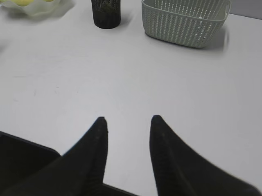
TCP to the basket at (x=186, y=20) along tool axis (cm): 36.7
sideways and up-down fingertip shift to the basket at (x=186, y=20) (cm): right by 13.2; up by 2.9
